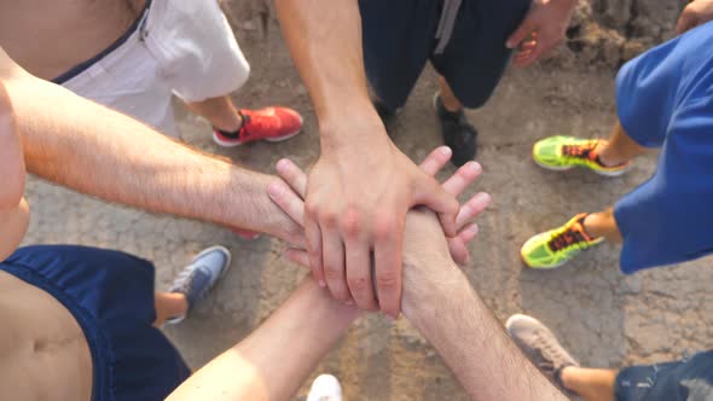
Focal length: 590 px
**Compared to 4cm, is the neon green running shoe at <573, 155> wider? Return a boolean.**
true

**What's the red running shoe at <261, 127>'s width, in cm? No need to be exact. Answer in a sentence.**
I'd say 8cm.

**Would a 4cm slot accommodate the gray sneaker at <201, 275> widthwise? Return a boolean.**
false

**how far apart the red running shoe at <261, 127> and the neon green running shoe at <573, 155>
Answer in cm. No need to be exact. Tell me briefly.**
About 86cm apart.

